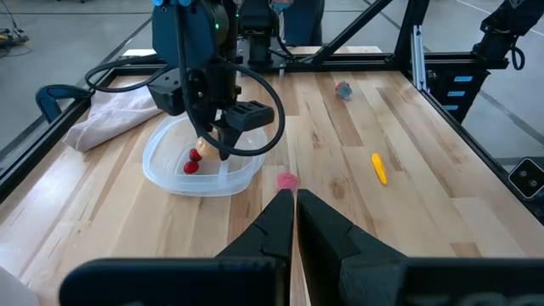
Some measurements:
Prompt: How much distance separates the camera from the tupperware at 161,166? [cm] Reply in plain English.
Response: Looking through the camera, the tupperware at 161,166 is about 43.6 centimetres away.

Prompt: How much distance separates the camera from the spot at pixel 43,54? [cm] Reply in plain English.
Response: Looking through the camera, the spot at pixel 43,54 is about 314.7 centimetres away.

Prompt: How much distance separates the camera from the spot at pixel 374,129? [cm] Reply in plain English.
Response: Looking through the camera, the spot at pixel 374,129 is about 51.6 centimetres away.

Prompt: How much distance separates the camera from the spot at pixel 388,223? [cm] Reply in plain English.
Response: Looking through the camera, the spot at pixel 388,223 is about 35.5 centimetres away.

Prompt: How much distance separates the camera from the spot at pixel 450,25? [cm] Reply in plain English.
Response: Looking through the camera, the spot at pixel 450,25 is about 330.9 centimetres away.

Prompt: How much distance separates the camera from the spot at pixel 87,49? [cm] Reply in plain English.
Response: Looking through the camera, the spot at pixel 87,49 is about 325.2 centimetres away.

